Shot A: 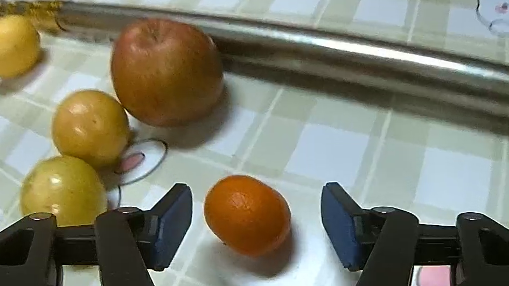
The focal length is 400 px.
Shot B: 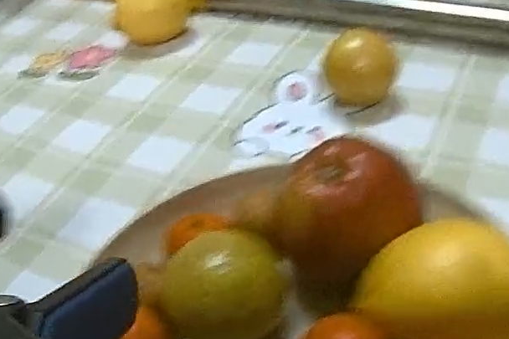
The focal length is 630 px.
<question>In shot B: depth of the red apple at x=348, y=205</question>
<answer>9.6 inches</answer>
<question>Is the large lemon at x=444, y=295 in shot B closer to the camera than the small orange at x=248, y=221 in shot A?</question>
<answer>nope</answer>
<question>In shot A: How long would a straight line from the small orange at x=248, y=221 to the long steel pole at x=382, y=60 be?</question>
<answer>4.3 inches</answer>
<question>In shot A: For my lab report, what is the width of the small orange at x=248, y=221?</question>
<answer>1.5 inches</answer>
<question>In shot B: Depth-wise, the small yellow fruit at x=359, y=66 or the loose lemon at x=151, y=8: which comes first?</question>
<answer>the small yellow fruit</answer>
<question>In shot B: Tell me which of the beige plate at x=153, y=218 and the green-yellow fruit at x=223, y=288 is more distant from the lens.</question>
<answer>the beige plate</answer>
